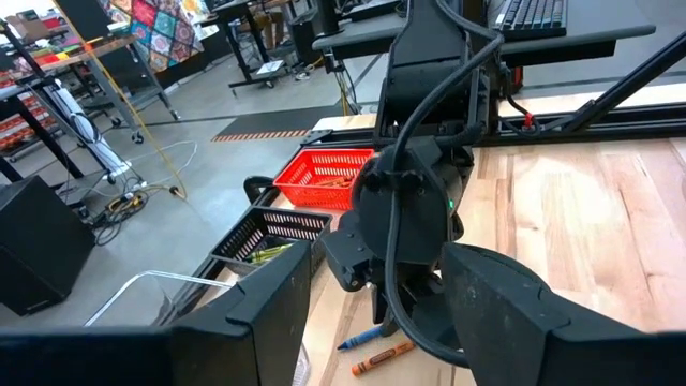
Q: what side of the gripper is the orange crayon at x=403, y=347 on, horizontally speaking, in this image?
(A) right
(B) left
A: (A)
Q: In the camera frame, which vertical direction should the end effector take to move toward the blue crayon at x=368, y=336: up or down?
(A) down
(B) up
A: (A)
